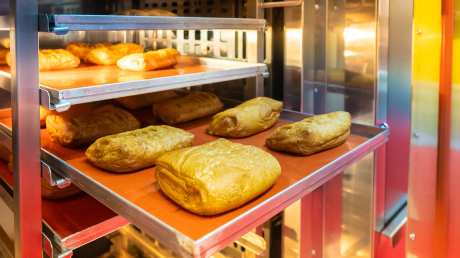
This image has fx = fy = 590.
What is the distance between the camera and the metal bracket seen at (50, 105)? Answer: 32in or so.
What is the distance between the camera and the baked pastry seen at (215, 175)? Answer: 30in or so.
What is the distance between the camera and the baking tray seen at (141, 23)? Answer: 35in or so.
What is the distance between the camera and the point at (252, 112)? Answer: 41in or so.
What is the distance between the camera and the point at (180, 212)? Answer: 30in or so.
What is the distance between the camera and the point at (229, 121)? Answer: 41in or so.
